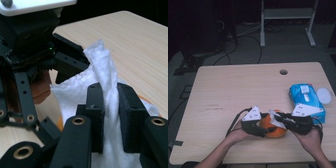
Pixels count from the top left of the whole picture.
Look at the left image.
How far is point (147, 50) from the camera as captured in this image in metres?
0.42

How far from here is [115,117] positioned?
87mm

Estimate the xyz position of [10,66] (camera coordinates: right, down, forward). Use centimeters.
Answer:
(-6.7, -1.7, 15.0)

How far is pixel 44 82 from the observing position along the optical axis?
0.20 meters

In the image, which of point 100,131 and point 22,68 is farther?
point 22,68

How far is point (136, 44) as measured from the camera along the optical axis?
44.2cm

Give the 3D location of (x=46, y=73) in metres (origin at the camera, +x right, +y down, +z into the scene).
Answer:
(-0.047, -0.012, 0.202)

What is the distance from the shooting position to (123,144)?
7.8cm

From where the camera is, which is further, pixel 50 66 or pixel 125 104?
pixel 50 66

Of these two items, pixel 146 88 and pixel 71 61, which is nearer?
pixel 71 61

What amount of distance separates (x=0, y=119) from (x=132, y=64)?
0.32 m

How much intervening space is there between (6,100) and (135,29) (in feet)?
1.58

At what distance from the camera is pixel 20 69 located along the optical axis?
153 mm

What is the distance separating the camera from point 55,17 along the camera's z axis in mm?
153

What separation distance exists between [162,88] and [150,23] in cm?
34.4

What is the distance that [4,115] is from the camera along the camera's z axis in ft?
0.41

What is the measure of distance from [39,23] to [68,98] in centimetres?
7.8
